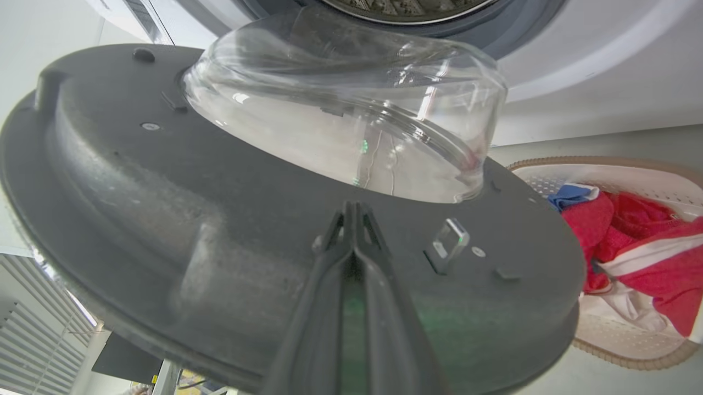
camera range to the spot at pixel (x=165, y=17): 0.351 m
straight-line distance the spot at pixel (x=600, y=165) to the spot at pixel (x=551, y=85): 0.133 m
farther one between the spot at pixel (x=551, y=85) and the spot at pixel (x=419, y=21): the spot at pixel (x=419, y=21)
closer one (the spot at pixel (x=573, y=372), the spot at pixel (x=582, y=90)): the spot at pixel (x=582, y=90)
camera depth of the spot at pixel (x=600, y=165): 0.356 m
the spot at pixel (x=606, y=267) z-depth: 0.397 m
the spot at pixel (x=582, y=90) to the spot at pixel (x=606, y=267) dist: 0.272 m
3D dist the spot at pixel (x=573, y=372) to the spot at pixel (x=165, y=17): 0.841 m
